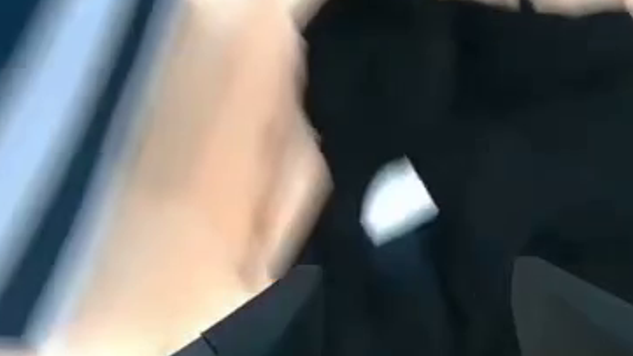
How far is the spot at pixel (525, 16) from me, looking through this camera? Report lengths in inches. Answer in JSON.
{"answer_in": 15.5}
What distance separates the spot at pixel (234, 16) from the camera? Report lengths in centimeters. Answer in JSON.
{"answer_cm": 49.8}
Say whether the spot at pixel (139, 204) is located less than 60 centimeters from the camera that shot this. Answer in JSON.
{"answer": true}
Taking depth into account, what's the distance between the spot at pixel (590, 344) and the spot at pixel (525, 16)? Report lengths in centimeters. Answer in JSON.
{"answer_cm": 36.7}
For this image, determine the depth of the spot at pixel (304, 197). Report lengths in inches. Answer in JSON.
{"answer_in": 16.1}
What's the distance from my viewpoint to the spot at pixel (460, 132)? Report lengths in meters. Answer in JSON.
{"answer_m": 0.374}
